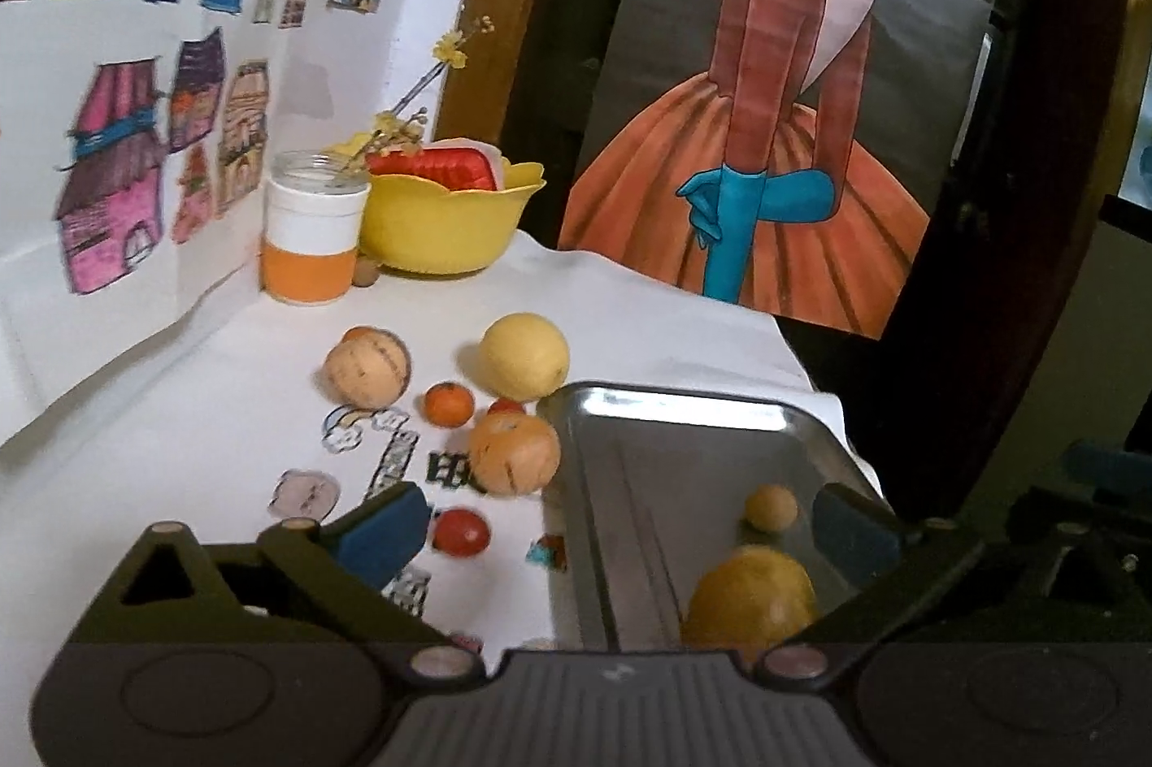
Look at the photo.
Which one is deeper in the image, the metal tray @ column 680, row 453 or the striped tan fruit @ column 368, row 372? As for the striped tan fruit @ column 368, row 372 and the metal tray @ column 680, row 453, the farther away is the metal tray.
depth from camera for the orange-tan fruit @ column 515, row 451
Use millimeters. The orange-tan fruit @ column 515, row 451 has a depth from the camera of 282 mm.
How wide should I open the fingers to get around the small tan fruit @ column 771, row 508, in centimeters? The breadth of the small tan fruit @ column 771, row 508 is about 3.0 cm.
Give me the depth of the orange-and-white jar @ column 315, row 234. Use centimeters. Measured from the camera, the orange-and-white jar @ column 315, row 234 is 39.4 cm away.
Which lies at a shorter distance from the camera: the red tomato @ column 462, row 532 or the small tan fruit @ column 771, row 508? Comparing the red tomato @ column 462, row 532 and the small tan fruit @ column 771, row 508, the smaller distance from the camera belongs to the red tomato.
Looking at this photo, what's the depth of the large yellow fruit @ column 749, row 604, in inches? The depth of the large yellow fruit @ column 749, row 604 is 7.4 in.
